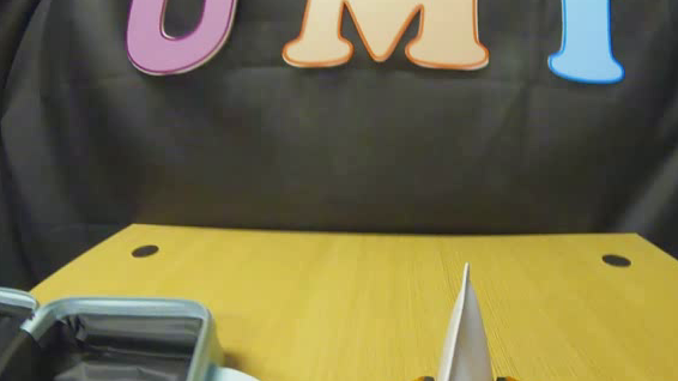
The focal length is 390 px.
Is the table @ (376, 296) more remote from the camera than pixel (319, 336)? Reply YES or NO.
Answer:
YES.
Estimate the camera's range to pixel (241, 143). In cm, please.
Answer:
67.5 centimeters.
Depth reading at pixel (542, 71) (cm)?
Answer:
58.7 centimeters.
